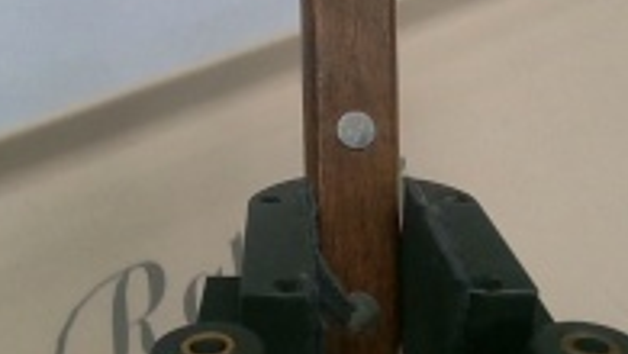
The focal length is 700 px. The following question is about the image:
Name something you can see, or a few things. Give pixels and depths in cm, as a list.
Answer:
- riveted brown handle (346, 40): 10.5 cm

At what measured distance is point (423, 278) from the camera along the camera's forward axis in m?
0.091

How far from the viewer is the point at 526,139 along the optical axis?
205 millimetres

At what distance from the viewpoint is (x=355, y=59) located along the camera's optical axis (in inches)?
4.13

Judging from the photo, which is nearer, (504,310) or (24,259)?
(504,310)

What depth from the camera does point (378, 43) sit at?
0.105 metres

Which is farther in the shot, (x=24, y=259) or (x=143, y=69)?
(x=143, y=69)

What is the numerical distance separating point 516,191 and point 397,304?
0.104 m

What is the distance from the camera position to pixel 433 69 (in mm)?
209

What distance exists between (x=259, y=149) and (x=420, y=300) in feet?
0.305

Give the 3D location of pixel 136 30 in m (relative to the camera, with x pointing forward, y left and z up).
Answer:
(0.192, 0.048, 0.040)

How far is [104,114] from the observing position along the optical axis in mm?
161

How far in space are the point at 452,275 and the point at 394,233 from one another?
0.022 m

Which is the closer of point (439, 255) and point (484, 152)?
point (439, 255)

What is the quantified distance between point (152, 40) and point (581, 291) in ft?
0.434

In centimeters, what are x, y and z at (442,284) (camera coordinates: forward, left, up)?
(8.3, -1.5, -1.3)

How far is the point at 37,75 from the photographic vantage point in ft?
0.577

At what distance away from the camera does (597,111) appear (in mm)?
220
